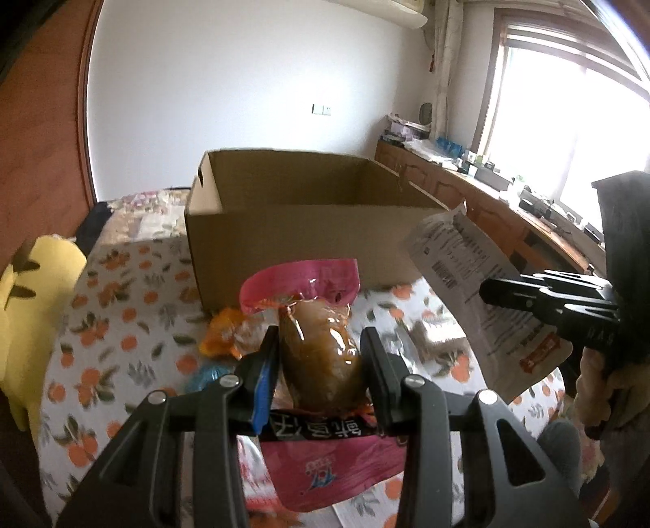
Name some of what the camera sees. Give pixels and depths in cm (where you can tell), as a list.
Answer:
- open cardboard box [309, 240]: 23.8 cm
- teal wrapper [207, 378]
- orange-print sheet [122, 325]: 20.8 cm
- pink snack pack [321, 349]: 9.2 cm
- grain bar pack [439, 341]: 25.1 cm

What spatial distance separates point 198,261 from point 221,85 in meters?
1.853

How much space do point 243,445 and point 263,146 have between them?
6.608ft

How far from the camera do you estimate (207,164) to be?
32.6 cm

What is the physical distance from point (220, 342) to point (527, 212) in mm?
1641

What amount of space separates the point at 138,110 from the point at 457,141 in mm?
2524

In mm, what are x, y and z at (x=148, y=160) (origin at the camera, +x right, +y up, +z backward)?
(-1364, 850, -1448)

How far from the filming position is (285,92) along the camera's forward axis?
1549mm

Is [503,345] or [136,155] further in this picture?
[136,155]

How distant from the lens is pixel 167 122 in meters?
1.344

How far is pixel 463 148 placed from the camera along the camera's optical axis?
1.603 metres

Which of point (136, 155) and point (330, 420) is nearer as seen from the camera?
point (330, 420)

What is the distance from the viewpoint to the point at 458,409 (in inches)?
2.50

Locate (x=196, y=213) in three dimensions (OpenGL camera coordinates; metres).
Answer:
(-0.104, 0.046, -0.181)

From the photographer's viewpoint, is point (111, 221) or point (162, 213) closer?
point (111, 221)

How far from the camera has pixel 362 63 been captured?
1538mm

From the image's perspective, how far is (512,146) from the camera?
133.6 cm

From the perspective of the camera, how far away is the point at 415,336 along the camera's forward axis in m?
0.262
